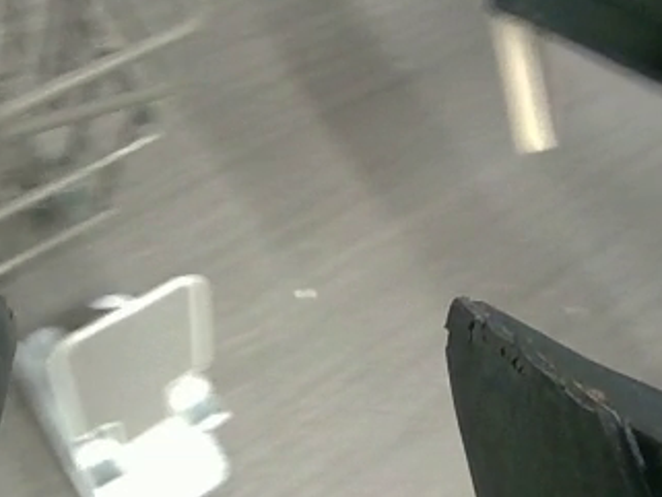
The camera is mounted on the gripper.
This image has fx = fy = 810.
From where this photo was taken, how far away is the spot at column 225, row 166?
~46 cm
Can you tell how far the spot at column 660, row 467 is from the camera?
~8 cm
what is distance of the spot at column 120, row 411 to the camera
~34 cm
For the spot at column 238, row 166 and the spot at column 452, row 52, whose distance to the camera is larger?
The spot at column 452, row 52
does the camera sit more than 84 cm from the spot at column 508, row 34
Write 1 for yes and 0 for no.
0
What's the depth of the spot at column 242, row 260 in this frame?
~45 cm
